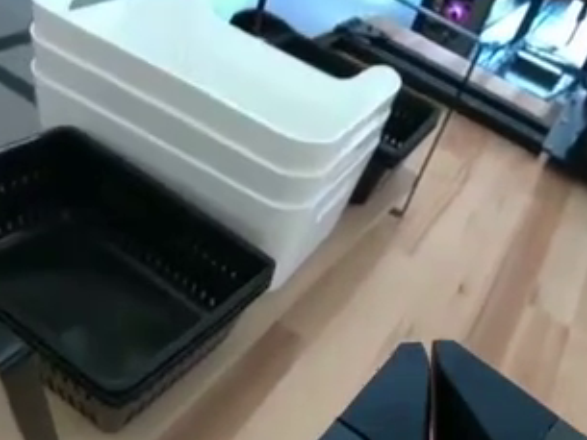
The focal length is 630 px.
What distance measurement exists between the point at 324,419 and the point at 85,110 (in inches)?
9.68

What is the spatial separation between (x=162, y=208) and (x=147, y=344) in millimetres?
85

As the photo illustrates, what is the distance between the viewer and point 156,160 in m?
0.40

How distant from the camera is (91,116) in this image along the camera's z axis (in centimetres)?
40.4

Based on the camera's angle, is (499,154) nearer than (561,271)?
No

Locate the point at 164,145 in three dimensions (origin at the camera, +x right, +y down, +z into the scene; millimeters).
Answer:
(-75, -44, 388)

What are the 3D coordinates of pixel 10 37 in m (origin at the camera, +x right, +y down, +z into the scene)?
(-0.948, -0.616, 2.283)

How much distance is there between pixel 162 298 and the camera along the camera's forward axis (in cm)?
41.9

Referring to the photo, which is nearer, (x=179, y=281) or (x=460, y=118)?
(x=179, y=281)

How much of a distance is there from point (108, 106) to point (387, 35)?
593 millimetres

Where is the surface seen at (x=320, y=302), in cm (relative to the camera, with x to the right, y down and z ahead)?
(2.2, 6.5, 48.7)

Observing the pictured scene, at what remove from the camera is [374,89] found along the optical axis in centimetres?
40.5

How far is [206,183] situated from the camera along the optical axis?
0.39 m

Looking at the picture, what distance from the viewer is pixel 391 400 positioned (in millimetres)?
78

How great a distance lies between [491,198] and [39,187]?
0.46 metres

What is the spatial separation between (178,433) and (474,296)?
0.29 m

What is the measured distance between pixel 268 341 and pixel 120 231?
0.410 feet

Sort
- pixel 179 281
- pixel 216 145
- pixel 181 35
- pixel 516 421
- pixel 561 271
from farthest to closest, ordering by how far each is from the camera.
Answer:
pixel 561 271 → pixel 181 35 → pixel 179 281 → pixel 216 145 → pixel 516 421

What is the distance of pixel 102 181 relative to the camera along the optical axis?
0.41 meters

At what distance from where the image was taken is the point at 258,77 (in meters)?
0.46

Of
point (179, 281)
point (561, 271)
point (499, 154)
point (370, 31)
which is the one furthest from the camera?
point (370, 31)

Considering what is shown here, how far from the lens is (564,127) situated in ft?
2.67

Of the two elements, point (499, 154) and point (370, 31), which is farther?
point (370, 31)
